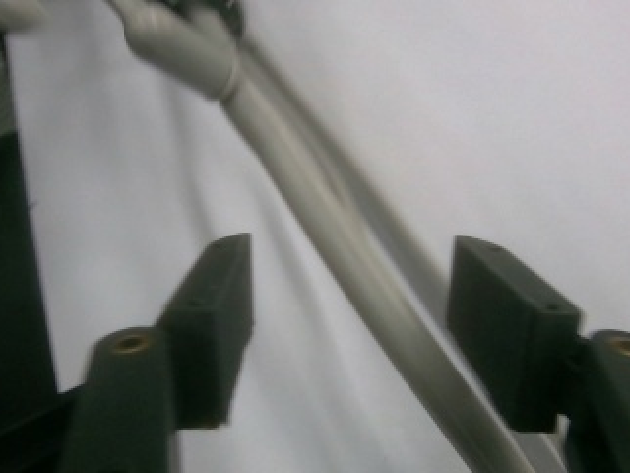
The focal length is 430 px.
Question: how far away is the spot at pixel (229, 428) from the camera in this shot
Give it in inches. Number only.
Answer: 6.5

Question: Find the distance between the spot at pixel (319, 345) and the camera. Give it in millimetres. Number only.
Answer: 179

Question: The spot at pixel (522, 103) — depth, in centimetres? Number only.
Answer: 23.4

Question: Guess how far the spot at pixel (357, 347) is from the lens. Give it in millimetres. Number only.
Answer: 177

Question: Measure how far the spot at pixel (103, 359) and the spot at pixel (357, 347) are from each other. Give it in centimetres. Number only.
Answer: 12.8

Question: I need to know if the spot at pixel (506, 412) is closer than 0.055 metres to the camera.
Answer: Nope

